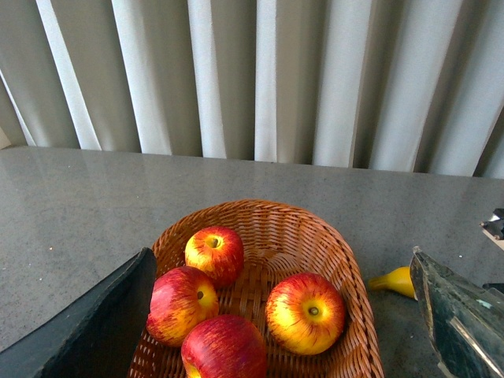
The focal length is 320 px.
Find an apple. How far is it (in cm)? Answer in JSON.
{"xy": [305, 307], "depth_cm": 28.5}
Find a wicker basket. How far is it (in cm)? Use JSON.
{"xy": [287, 240], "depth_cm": 42.9}
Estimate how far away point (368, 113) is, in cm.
63.4
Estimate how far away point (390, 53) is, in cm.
56.6
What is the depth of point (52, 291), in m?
0.400
